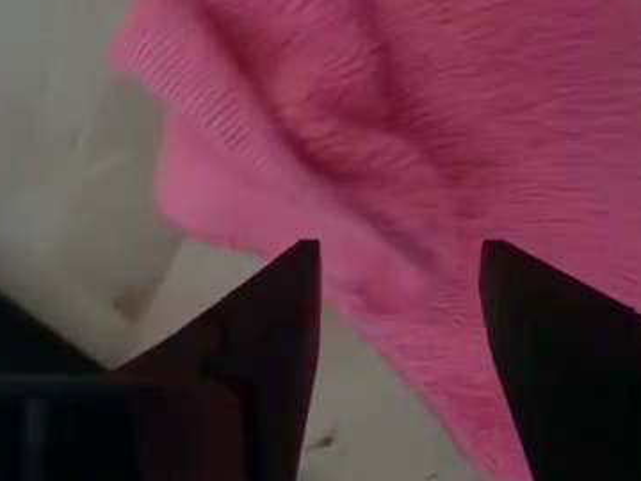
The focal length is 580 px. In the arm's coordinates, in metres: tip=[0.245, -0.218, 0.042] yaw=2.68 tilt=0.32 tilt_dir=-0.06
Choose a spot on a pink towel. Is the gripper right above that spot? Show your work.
Pink towel: at (437, 89)
Where the gripper would land: (449, 163)
Error right in the picture ≈ -0.004 m
Error up in the picture ≈ 0.019 m
Picture right, in the arm's axes = (cos(yaw), sin(yaw)) = (cos(2.68), sin(2.68)) = (-0.895, 0.445)
Picture up, in the arm's axes = (-sin(yaw), cos(yaw)) = (-0.445, -0.895)
Move = error right × picture right + error up × picture up = -0.004 × (-0.895, 0.445) + 0.019 × (-0.445, -0.895) = (-0.005, -0.019) m
New position = tip + move = (0.245, -0.218) + (-0.005, -0.019) = (0.240, -0.237) m
Length of the move = √((-0.005)² + (-0.019)²) = 0.01965 m
Lined up (within 0.02 m)? 0.01965 < 0.02, so yes
